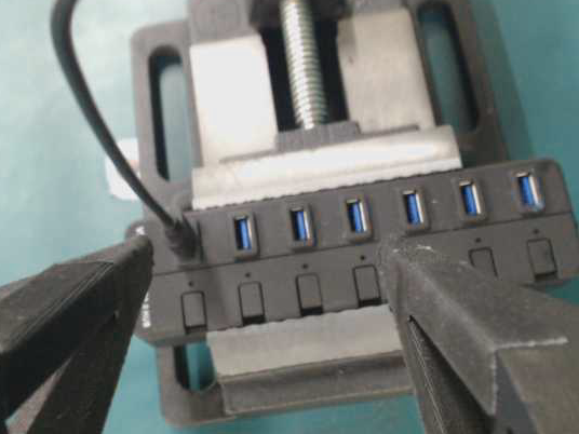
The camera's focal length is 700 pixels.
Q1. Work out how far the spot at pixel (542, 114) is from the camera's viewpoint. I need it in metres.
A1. Depth: 0.321m.

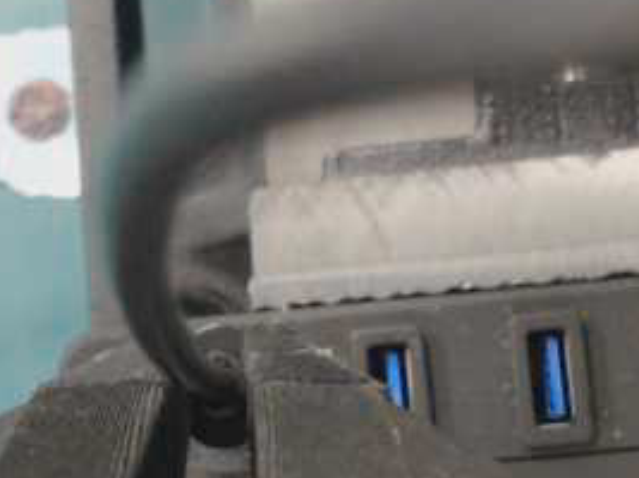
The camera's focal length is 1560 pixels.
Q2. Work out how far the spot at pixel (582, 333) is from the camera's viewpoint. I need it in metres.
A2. Depth: 0.204m.

